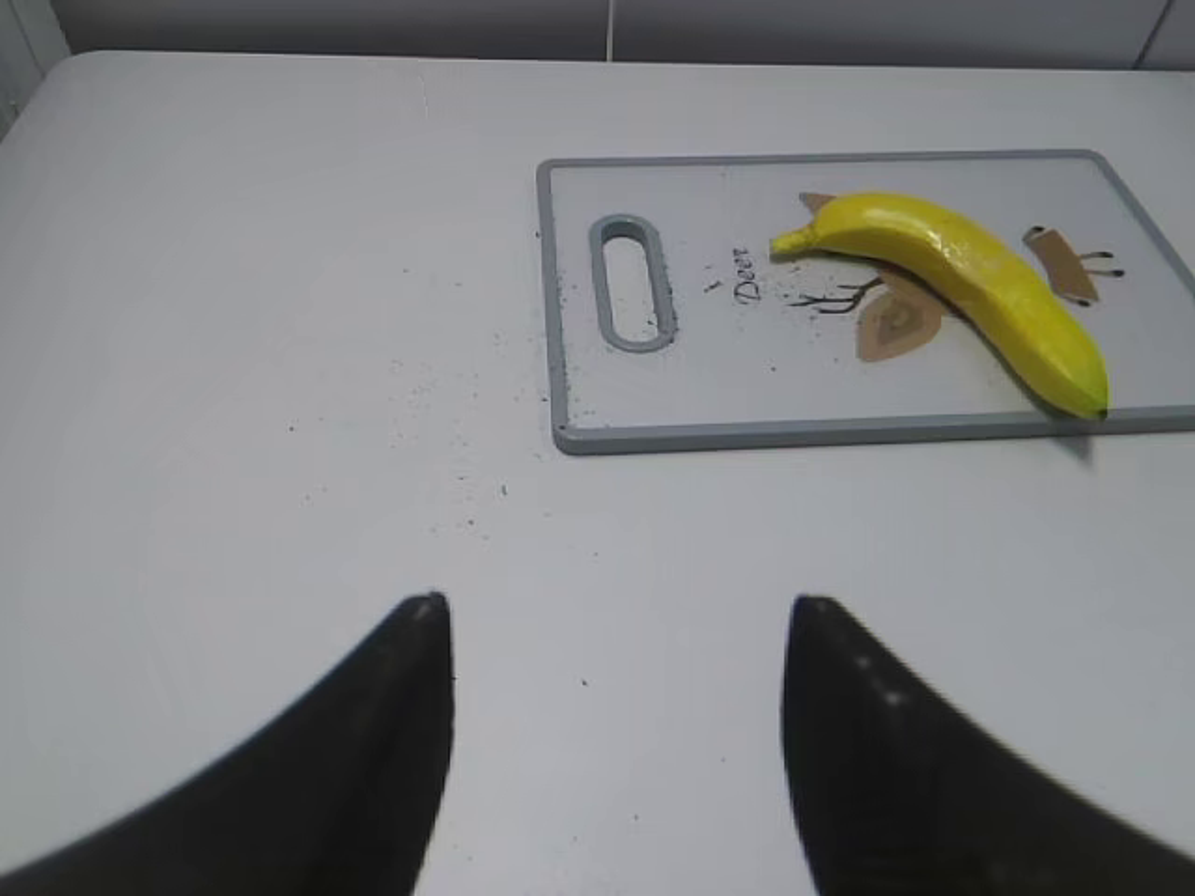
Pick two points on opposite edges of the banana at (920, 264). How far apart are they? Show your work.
Actual size: about 16.6 cm
Opposite edges: (818, 210), (1102, 360)
Apparent size = sqrt((1102 - 818)^2 + (360 - 210)^2) = 321 px
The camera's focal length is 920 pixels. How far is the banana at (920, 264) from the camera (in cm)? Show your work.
Depth = focal length * actual size / apparent size = 920 * 16.6 / 321 = 47.6 cm
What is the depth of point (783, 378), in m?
0.457
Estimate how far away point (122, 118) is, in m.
0.586
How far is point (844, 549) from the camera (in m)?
0.399
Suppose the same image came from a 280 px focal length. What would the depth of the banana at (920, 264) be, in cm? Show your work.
Depth = focal length * actual size / apparent size = 280 * 16.6 / 321 = 14.5 cm
